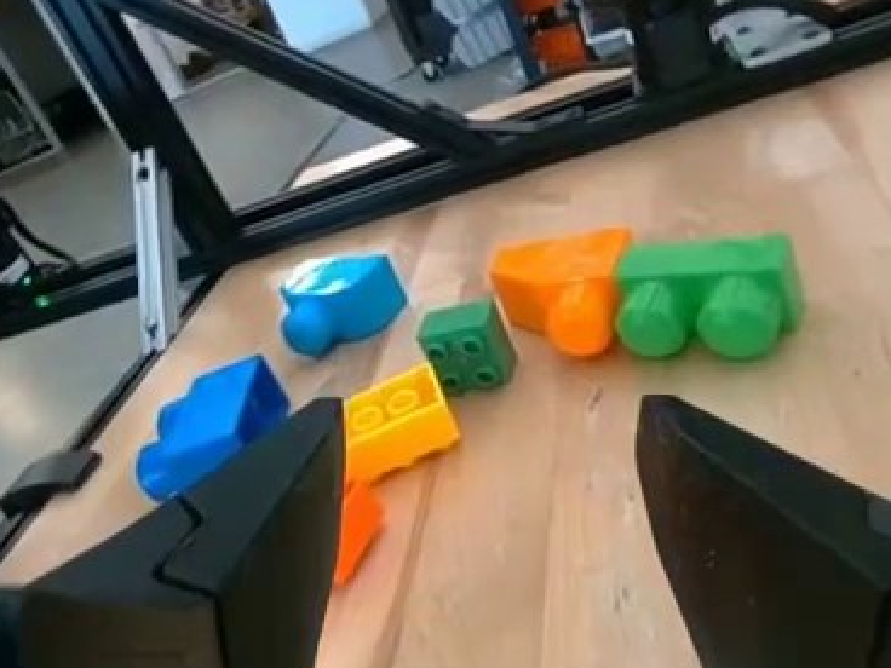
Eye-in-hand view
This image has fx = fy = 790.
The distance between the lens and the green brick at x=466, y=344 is 32.2 centimeters.
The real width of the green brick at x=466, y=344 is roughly 3.3 centimeters.
